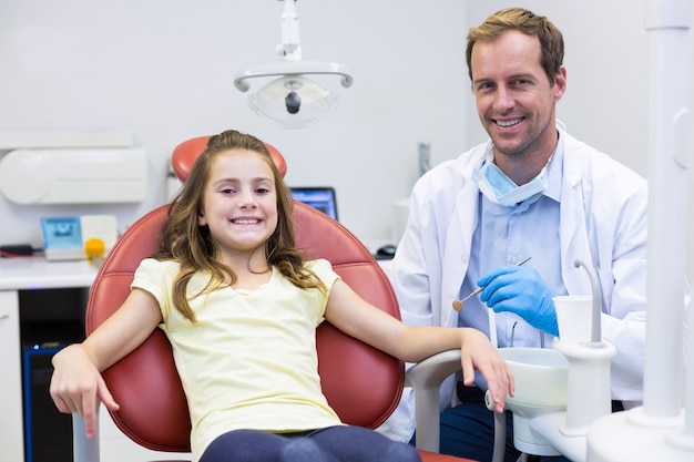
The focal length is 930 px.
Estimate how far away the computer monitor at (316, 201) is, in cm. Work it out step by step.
Opposite edges: (289, 188), (337, 212)
Physical span ≈ 17.6 cm
Span in pixels = √((337 - 289)² + (212 - 188)²) = 54 px
Depth = focal length × physical span / span in pixels = 930 × 17.6 / 54 = 303.1 cm
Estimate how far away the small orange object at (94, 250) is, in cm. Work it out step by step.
Opposite edges: (95, 237), (95, 266)
Physical span ≈ 8.2 cm
Span in pixels = 266 - 237 = 29 px
Depth = focal length × physical span / span in pixels = 930 × 8.2 / 29 = 263.0 cm
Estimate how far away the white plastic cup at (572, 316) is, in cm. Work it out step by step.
Opposite edges: (572, 295), (572, 343)
Physical span ≈ 7.2 cm
Span in pixels = 343 - 295 = 48 px
Depth = focal length × physical span / span in pixels = 930 × 7.2 / 48 = 139.5 cm
